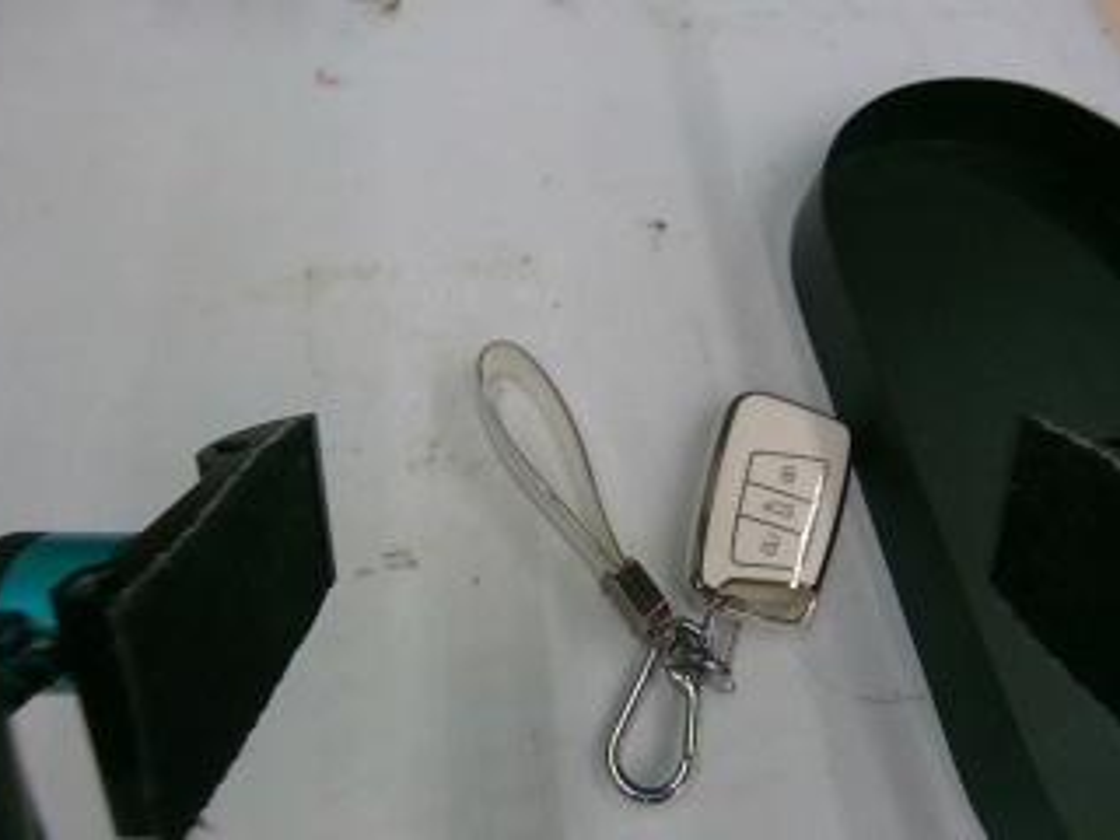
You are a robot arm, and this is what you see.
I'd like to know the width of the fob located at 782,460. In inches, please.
About 1.4 inches
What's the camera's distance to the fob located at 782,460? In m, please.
About 0.213 meters
